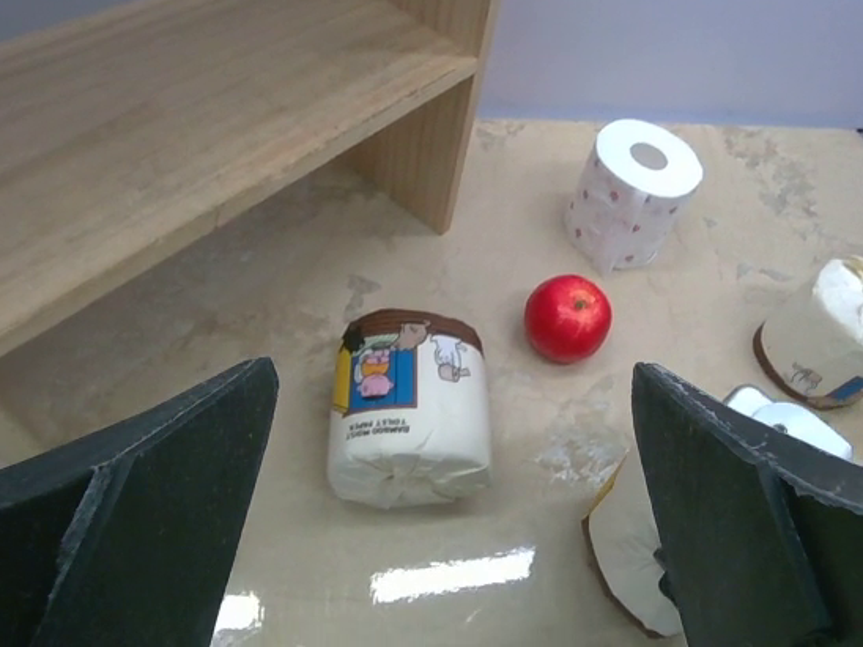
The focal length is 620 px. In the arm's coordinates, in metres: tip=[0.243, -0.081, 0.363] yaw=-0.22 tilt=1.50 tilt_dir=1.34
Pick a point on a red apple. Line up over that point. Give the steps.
Red apple: pixel (567, 312)
Where the gripper would land: (382, 616)
Offset right in the picture ≈ 0.132 m
Offset up in the picture ≈ 0.223 m
Picture right, in the arm's axes = (cos(yaw), sin(yaw)) = (cos(-0.22), sin(-0.22)) = (0.976, -0.218)
Picture up, in the arm's axes = (-sin(yaw), cos(yaw)) = (0.218, 0.976)
Move = offset right * picture right + offset up * picture up = 0.132 * (0.976, -0.218) + 0.223 * (0.218, 0.976) = (0.177, 0.189) m
New position = tip + move = (0.243, -0.081) + (0.177, 0.189) = (0.420, 0.108) m
Length of the move = sqrt(0.177^2 + 0.189^2) = 0.259 m
Lined up to begin with (within 0.02 m)? 0.259 >= 0.02, so no
